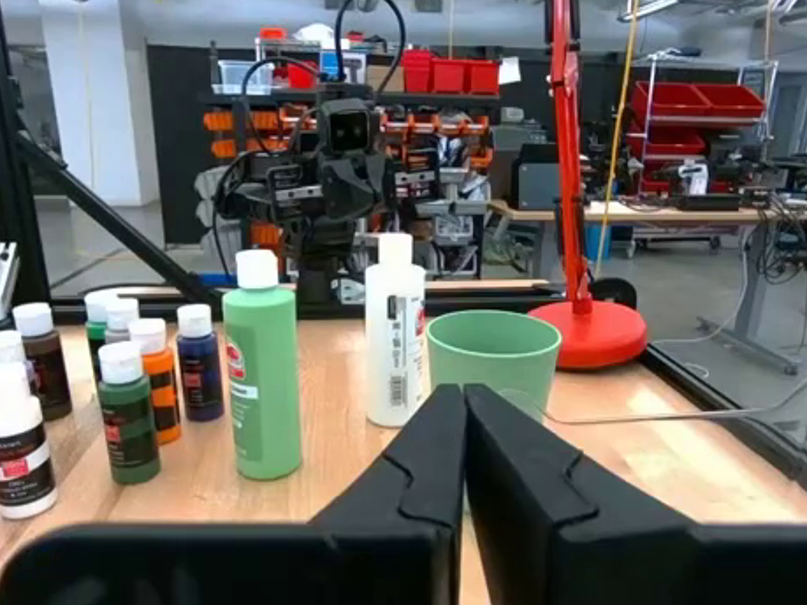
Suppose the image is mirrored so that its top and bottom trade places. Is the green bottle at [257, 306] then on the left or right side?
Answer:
Left.
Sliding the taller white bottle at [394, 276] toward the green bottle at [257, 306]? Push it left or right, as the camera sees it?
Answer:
Left.
